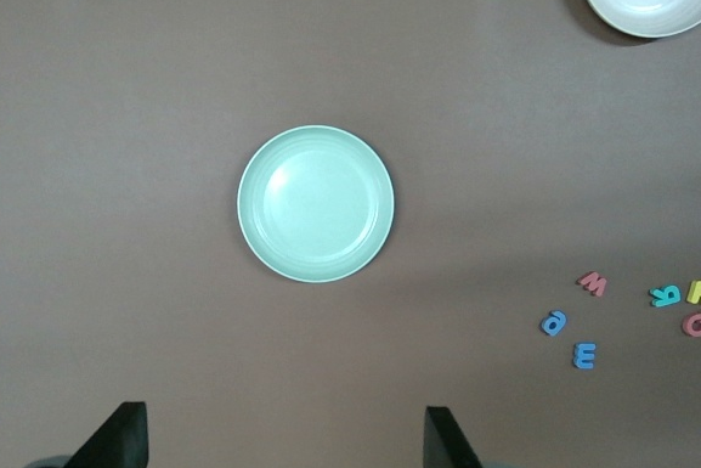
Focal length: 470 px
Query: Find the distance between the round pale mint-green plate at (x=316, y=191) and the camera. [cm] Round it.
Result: Approx. 62 cm
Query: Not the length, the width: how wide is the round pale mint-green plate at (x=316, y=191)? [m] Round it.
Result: Approx. 0.20 m
